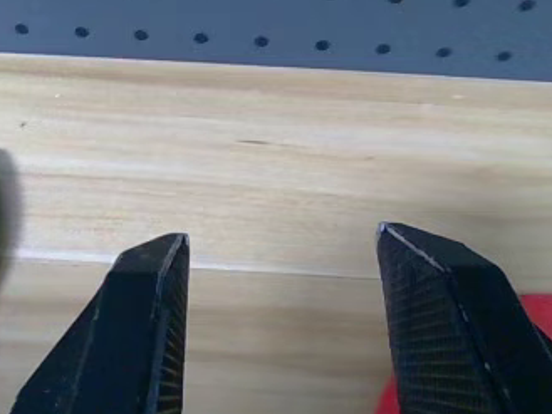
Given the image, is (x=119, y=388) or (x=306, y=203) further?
(x=306, y=203)

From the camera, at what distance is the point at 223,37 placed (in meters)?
0.274

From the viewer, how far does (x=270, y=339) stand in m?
0.201

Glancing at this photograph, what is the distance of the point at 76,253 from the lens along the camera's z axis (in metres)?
0.216

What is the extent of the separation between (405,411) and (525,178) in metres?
0.186

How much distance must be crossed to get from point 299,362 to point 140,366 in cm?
13.8

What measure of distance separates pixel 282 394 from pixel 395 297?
0.104 m

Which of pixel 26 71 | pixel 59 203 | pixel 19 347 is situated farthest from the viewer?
pixel 26 71

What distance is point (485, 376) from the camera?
0.066 m

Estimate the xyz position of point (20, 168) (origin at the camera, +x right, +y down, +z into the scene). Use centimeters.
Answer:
(-9.5, -1.4, 23.9)

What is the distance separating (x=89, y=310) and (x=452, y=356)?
0.040m

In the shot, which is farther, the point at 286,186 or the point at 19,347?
the point at 286,186

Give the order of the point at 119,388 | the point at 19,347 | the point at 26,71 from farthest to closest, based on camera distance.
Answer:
the point at 26,71 → the point at 19,347 → the point at 119,388

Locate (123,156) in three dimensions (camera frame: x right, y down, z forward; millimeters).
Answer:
(-58, -19, 246)

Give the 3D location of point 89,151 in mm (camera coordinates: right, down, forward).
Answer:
(-71, -21, 246)

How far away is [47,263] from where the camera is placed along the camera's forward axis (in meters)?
0.212

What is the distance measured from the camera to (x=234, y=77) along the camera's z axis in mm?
279

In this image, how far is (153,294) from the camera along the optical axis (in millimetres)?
74

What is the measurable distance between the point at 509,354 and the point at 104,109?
0.727 feet

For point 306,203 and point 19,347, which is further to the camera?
point 306,203

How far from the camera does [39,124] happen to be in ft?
0.834

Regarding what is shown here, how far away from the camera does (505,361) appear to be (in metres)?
0.067
